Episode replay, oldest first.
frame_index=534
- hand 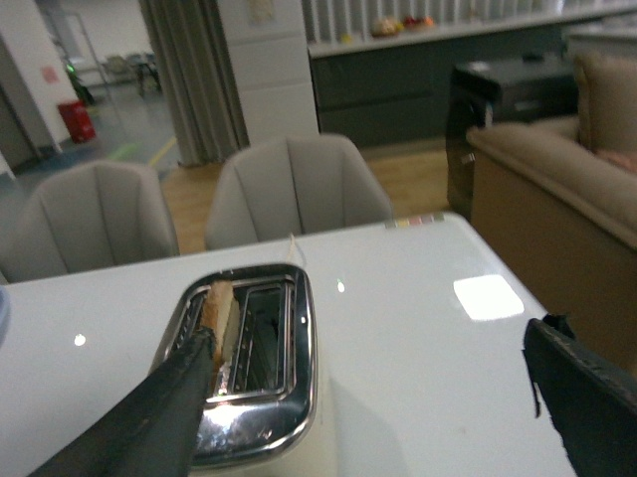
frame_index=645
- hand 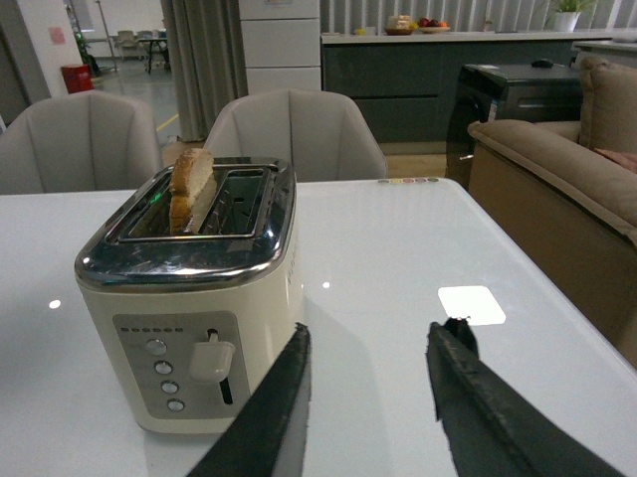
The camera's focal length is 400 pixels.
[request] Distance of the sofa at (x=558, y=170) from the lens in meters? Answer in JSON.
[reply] {"result_m": 1.232}
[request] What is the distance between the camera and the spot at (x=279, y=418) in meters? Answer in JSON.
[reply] {"result_m": 0.068}
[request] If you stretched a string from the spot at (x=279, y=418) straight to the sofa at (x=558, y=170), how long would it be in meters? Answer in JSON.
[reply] {"result_m": 1.412}
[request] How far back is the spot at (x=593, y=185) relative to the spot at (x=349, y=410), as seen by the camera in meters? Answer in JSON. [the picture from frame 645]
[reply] {"result_m": 0.711}
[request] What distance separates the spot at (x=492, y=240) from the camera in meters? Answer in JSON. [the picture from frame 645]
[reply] {"result_m": 0.658}
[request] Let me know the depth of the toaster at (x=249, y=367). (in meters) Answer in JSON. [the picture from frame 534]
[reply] {"result_m": 0.377}
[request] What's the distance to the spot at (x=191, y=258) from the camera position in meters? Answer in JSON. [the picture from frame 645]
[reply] {"result_m": 0.267}
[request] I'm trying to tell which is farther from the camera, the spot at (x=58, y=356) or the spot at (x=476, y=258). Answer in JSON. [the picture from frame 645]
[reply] {"result": "spot at (x=476, y=258)"}
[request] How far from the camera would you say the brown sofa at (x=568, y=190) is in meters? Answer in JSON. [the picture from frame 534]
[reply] {"result_m": 1.199}
